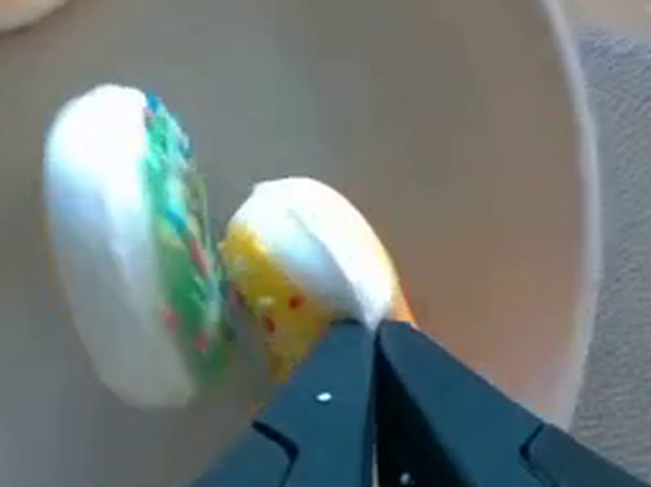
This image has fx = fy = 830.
What's the extra depth of the spot at pixel x=200, y=90 beyond the yellow donut @ x=294, y=271? [centimetres] A rough figure will do.
=> 4 centimetres
Roughly how far is the spot at pixel x=432, y=93 from the yellow donut @ x=294, y=271 in the actual scene? [centimetres] A rough figure will do.
=> 5 centimetres
Estimate how far from the lens the spot at pixel x=391, y=353 is. [centimetres] A rough figure will do.
=> 9 centimetres
farther from camera: the spot at pixel x=121, y=154 than the spot at pixel x=8, y=218? (Y/N)
=> N
Tell me if the spot at pixel x=432, y=93 is beyond 35 centimetres from the camera. (Y/N)
=> N
depth of the spot at pixel x=167, y=432
[centimetres] A rough figure will do.
=> 15 centimetres
Determine whether the spot at pixel x=527, y=121 is positioned at a distance of less than 21 centimetres from the camera. (Y/N)
=> Y
